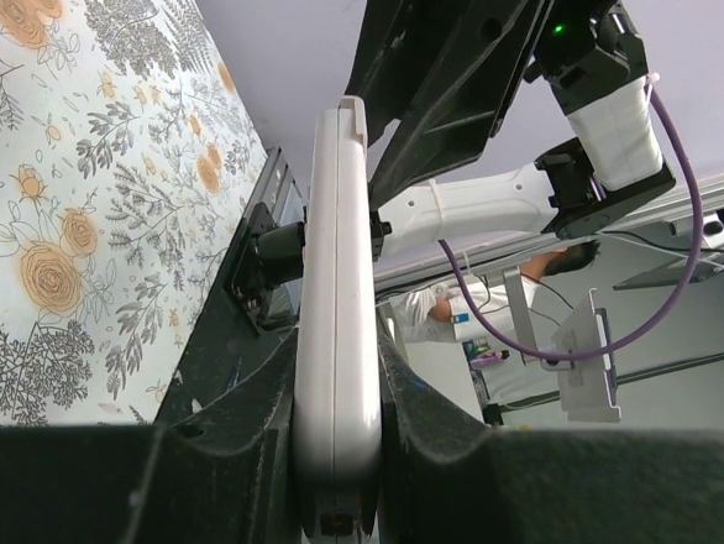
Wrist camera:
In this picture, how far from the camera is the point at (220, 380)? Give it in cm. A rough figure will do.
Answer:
40 centimeters
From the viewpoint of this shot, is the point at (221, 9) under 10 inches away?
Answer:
No
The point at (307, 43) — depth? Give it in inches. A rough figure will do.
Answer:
27 inches
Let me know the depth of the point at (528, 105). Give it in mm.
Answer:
763 millimeters
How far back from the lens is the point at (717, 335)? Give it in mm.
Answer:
3327 millimeters
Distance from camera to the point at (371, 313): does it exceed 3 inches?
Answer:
Yes
